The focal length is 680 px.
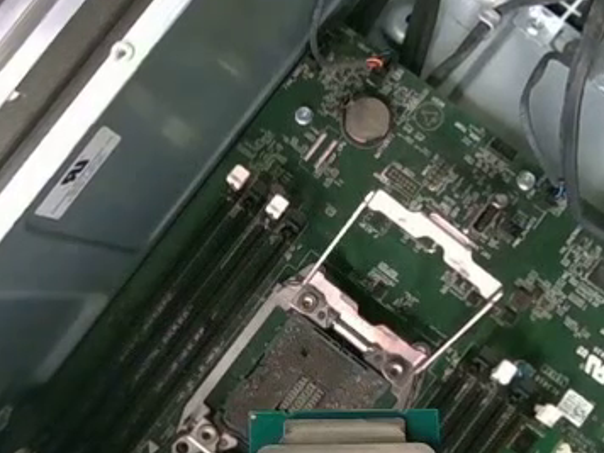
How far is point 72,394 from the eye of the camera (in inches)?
11.43

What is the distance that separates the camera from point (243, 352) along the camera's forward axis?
0.288m

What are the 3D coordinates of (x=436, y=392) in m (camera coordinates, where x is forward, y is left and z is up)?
(0.282, -0.057, -0.070)

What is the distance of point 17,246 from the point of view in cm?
18.4

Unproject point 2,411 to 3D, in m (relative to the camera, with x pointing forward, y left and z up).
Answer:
(0.269, 0.120, -0.074)

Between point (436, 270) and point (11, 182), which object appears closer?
point (11, 182)

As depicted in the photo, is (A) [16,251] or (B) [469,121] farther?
(B) [469,121]

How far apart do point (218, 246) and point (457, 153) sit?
0.367 feet

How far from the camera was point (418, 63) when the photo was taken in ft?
1.013

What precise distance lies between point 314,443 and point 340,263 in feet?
0.456

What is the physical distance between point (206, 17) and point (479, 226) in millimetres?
147

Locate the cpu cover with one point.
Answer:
(435, 240)

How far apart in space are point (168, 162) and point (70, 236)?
50 mm

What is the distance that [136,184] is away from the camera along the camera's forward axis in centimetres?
23.3

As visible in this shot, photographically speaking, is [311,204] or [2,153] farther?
[311,204]

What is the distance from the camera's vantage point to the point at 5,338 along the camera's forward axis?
0.230 metres

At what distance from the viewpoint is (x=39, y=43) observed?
33.0 centimetres

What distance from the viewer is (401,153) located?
296 millimetres
